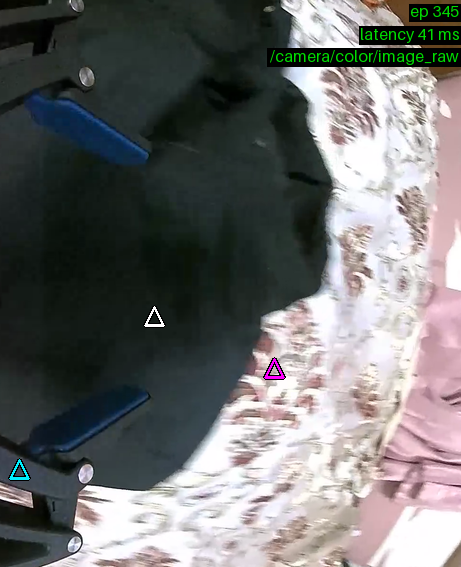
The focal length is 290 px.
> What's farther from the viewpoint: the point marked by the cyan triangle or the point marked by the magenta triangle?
point marked by the magenta triangle
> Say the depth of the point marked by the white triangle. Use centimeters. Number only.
17.8
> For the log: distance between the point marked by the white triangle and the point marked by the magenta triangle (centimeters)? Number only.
14.7
